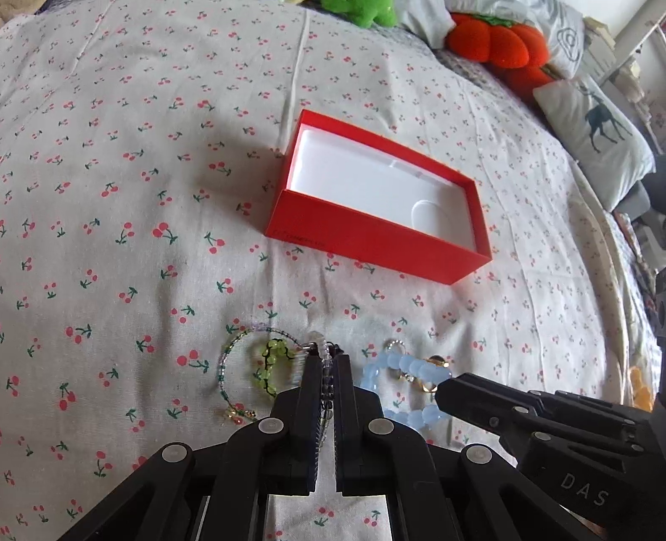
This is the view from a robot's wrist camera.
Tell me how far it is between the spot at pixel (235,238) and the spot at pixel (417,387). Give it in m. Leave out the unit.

0.177

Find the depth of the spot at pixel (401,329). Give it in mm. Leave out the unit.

236

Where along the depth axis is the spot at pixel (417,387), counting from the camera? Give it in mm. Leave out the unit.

221

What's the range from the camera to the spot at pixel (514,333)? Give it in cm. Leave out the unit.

28.2

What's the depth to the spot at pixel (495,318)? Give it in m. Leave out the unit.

0.278

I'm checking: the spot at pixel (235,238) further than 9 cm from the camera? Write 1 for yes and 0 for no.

1

